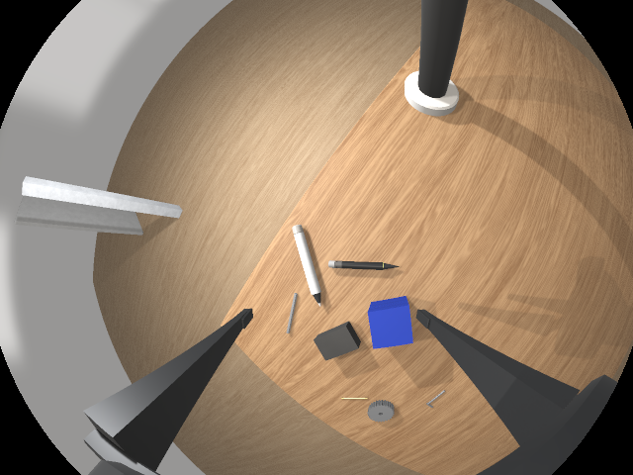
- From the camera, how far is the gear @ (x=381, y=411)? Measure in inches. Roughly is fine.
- 9 inches, roughly.
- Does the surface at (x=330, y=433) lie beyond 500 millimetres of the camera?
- Yes
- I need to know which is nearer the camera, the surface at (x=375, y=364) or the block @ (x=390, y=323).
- The block @ (x=390, y=323), I think.
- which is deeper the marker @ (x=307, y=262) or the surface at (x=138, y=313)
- The surface at (x=138, y=313) is farther.
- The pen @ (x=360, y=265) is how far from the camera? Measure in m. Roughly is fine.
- 0.27 metres.
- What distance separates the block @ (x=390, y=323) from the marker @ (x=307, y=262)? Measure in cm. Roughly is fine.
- About 14 centimetres, straight-line.
